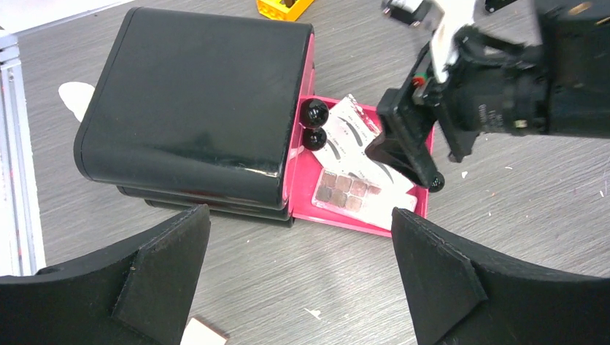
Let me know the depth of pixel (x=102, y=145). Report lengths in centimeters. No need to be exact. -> 27 centimeters.
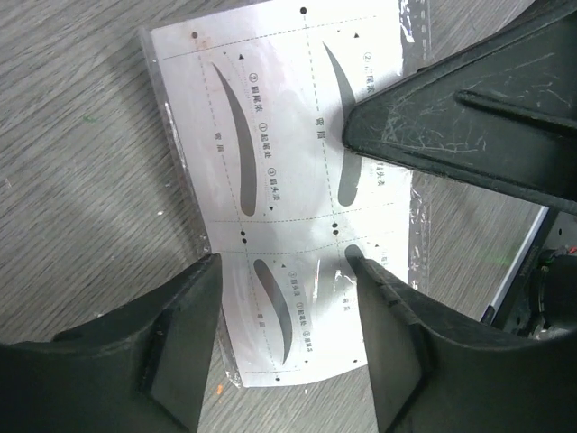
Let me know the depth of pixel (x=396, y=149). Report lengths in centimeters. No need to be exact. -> 12 centimeters.
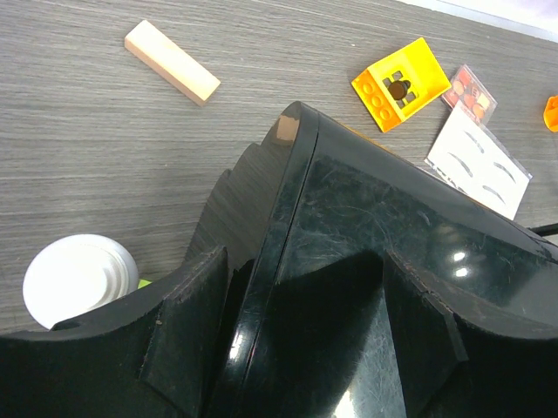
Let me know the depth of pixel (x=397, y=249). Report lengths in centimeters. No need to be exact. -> 15 centimeters.
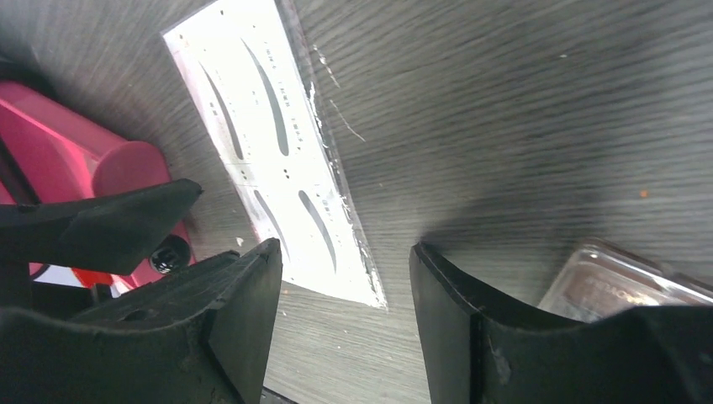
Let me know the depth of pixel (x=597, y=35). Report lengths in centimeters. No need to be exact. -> 8 centimeters.
